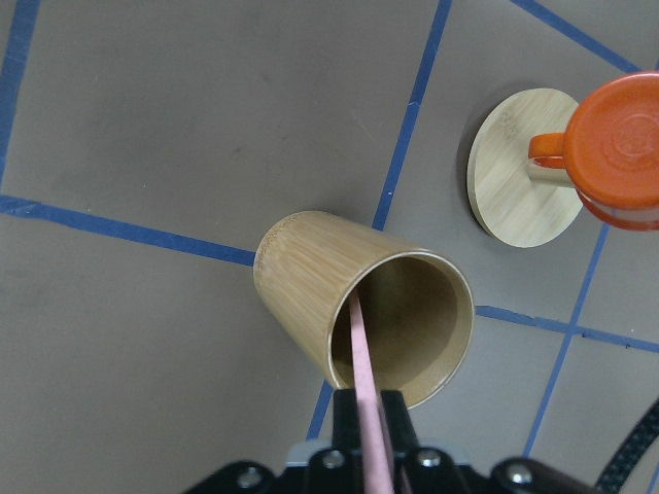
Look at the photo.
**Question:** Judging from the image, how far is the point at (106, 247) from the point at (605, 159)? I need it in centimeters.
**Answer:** 27.7 cm or so.

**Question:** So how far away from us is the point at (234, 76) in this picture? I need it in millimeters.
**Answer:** About 291 mm from the camera.

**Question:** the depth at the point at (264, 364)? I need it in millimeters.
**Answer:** I'd estimate 339 mm.

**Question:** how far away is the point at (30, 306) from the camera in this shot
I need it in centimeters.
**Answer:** Depth: 27.3 cm.

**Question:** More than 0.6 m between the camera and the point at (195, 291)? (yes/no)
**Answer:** no

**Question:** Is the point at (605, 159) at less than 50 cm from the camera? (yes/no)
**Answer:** yes

